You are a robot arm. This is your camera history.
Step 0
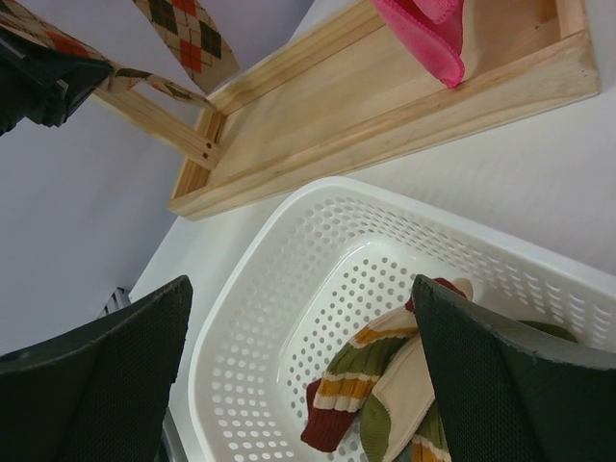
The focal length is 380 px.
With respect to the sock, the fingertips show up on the left side of the frame.
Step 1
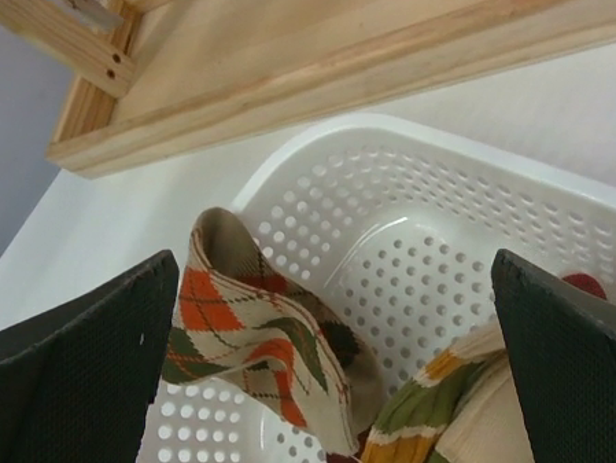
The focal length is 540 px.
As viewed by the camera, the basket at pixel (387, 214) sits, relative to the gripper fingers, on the right.
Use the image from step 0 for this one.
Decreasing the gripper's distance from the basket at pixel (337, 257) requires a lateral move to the right.
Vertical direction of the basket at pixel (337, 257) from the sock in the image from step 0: up
